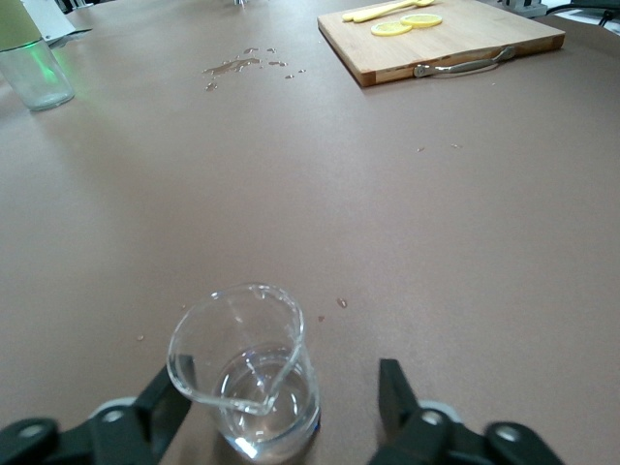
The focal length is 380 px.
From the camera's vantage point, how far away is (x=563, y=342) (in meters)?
0.167

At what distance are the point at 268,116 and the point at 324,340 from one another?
289 mm

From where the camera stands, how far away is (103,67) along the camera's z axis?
69.7 centimetres

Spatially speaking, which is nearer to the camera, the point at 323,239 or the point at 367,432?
the point at 367,432

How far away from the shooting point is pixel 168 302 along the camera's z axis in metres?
0.223

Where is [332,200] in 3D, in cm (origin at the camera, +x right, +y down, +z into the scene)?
(1.5, -2.5, 27.5)

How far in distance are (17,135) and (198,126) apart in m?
0.270

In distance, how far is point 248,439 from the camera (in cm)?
15.1

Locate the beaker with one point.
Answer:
(247, 382)

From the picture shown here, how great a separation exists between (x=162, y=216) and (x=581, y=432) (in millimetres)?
281

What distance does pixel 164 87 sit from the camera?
547 millimetres

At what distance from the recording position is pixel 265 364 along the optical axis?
6.49 inches

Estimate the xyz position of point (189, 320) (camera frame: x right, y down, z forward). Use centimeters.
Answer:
(-5.7, 4.0, 17.4)

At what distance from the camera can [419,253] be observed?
0.726 ft

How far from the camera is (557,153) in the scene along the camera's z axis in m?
0.276

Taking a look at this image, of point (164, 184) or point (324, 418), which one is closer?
point (324, 418)

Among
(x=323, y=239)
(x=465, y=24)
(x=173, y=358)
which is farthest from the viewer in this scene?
(x=465, y=24)

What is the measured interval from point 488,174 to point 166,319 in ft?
0.774
